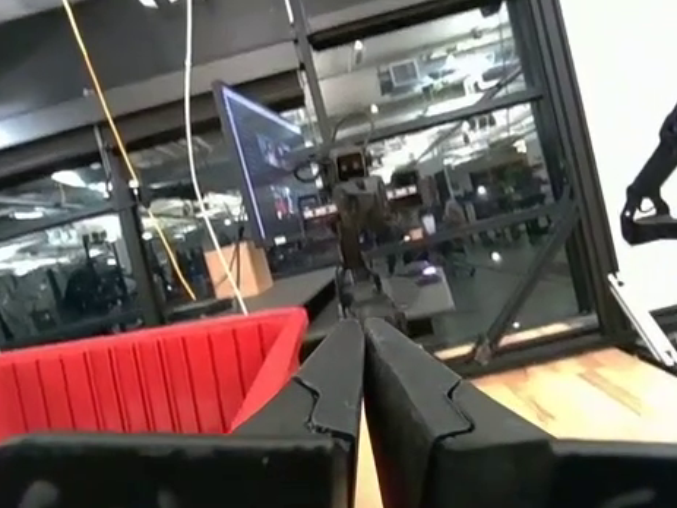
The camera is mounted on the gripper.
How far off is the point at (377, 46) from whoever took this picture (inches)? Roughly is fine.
~142 in.
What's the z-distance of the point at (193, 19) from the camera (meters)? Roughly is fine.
~3.42 m.
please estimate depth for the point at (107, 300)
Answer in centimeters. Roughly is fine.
~380 cm.
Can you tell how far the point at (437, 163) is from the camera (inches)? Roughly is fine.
~145 in.
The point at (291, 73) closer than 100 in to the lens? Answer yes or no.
No.
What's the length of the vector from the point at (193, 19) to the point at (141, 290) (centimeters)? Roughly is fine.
~289 cm.
